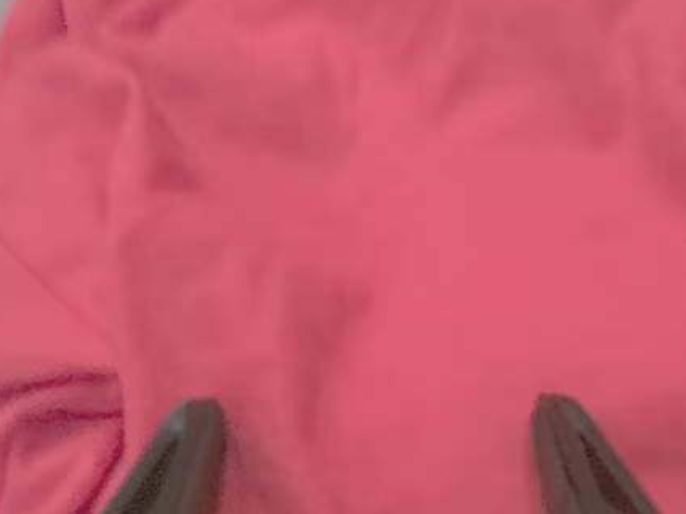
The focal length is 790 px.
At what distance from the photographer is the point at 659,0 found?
0.486ft

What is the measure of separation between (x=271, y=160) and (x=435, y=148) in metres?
0.031

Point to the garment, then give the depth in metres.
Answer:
(473, 149), 0.146 metres

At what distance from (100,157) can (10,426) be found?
53 mm

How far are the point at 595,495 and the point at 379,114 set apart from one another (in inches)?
3.65

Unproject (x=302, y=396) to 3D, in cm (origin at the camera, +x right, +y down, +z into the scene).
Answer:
(-0.6, 2.2, 12.1)

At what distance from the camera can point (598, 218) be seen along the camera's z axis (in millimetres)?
131

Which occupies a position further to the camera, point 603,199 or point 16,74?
point 16,74

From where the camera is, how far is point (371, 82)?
0.522 ft

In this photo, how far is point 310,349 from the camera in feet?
0.413

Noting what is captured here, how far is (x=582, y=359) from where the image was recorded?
0.383 ft

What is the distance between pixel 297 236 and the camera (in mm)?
140

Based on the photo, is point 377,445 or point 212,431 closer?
point 212,431

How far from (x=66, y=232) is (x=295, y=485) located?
0.204 feet

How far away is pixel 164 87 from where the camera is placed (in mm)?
156

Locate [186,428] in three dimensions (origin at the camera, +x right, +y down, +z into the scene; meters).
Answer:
(-0.019, 0.021, 0.095)

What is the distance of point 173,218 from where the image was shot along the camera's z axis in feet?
0.447
